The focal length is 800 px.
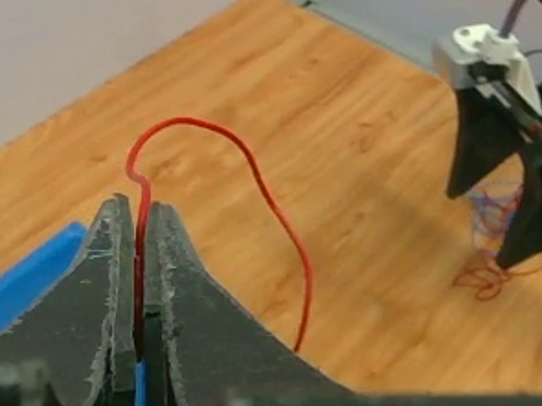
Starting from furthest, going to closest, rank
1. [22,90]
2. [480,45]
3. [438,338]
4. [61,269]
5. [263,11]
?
[263,11] > [22,90] > [438,338] > [61,269] > [480,45]

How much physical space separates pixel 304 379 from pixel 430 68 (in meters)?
1.070

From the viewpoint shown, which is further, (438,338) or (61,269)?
(438,338)

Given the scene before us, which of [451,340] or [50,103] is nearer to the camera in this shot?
[451,340]

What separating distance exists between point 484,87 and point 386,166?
28.3 cm

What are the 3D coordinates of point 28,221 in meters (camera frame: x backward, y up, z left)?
(-0.773, -0.019, 0.243)

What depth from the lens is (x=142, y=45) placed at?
94.6 cm

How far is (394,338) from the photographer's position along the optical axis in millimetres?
748

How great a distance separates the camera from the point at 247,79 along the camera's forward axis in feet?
3.169

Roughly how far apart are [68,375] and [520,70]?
0.559 metres

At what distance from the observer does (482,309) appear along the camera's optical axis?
78.8cm

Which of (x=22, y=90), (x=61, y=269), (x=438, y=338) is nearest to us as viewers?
(x=61, y=269)

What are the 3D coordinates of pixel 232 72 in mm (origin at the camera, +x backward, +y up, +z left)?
(-973, 161, 50)

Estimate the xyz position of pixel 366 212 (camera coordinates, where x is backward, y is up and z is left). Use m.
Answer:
(-0.849, -0.007, -0.094)

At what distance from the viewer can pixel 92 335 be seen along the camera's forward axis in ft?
0.276

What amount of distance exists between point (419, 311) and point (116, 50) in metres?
0.440

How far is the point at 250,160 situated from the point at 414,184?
0.578 feet

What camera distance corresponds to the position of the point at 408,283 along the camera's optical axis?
794 millimetres

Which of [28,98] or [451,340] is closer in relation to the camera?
[451,340]

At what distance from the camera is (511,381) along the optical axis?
73.9cm

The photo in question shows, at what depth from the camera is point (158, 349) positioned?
8.2 centimetres

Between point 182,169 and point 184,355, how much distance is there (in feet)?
2.551

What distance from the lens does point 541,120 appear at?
23.44 inches
